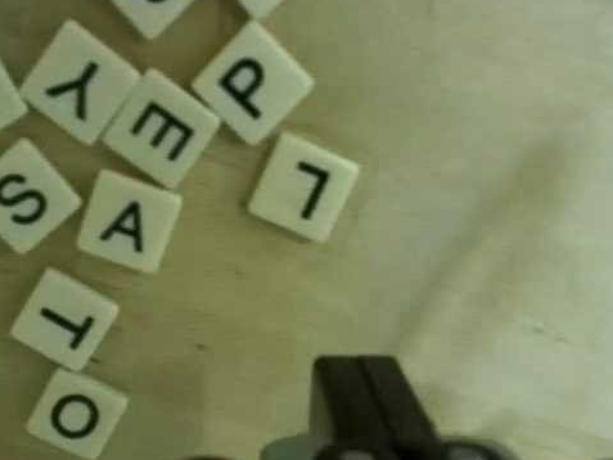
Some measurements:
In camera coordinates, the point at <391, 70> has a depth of 208mm.
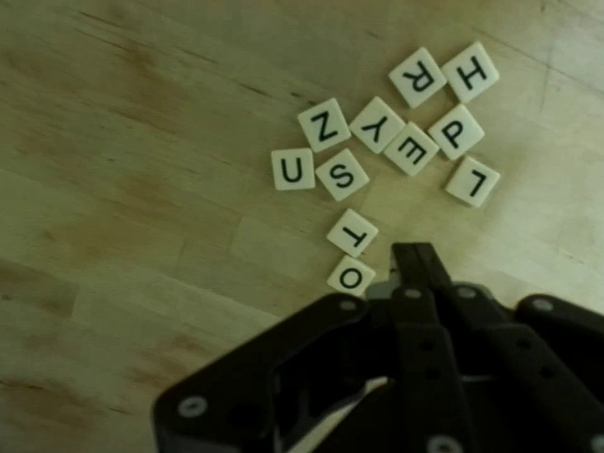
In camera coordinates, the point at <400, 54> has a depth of 197mm.
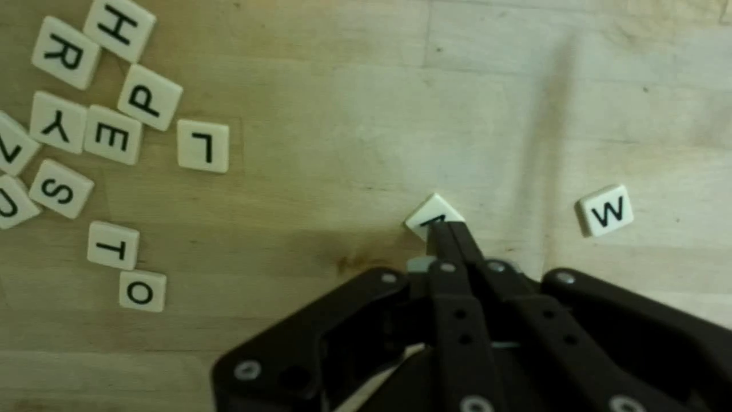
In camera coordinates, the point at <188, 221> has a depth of 179mm.
